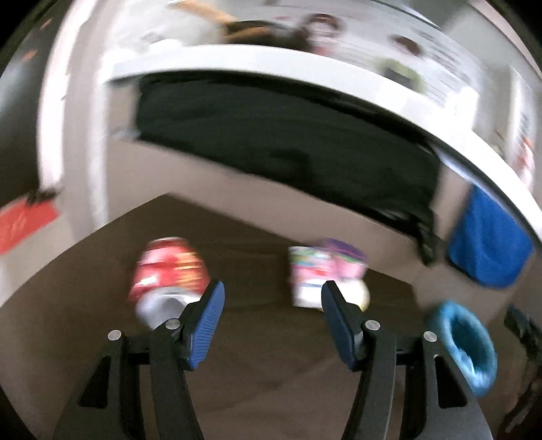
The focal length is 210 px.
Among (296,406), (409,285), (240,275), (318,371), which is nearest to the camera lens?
(296,406)

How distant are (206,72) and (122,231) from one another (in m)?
0.333

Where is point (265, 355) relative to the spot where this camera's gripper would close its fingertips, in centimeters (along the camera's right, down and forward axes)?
(-0.6, 10.1, 6.2)

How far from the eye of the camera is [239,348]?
193mm

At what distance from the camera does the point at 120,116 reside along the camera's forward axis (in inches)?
16.28

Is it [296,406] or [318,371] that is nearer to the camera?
[296,406]

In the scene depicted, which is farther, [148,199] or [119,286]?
[148,199]

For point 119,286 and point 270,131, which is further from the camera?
point 270,131

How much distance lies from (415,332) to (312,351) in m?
0.198

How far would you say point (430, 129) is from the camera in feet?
0.747

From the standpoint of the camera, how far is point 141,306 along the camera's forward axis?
0.157 metres

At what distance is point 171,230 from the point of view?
1.092 ft

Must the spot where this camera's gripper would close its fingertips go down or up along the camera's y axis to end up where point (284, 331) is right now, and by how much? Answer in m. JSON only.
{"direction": "down", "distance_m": 0.087}

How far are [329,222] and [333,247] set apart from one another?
0.205 feet

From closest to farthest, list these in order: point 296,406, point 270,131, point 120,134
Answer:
point 296,406, point 270,131, point 120,134

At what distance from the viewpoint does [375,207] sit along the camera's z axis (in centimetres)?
33.2

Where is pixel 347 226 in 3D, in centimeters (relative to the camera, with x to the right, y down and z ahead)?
(13.9, -0.4, 36.5)

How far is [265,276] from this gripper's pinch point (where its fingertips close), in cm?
17.4

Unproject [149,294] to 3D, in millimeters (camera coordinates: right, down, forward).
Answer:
(-114, 61, 163)

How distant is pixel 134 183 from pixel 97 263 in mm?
350

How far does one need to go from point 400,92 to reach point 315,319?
1.167ft

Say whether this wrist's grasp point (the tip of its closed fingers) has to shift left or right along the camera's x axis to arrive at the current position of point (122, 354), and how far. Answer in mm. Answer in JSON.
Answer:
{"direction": "left", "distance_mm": 53}

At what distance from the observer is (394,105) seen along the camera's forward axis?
0.235m

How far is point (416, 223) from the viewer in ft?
1.021

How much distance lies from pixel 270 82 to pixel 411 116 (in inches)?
9.46

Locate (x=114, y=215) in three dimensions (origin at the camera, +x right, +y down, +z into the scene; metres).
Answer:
(-0.551, -0.045, 0.579)

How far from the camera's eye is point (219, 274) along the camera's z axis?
0.281 m
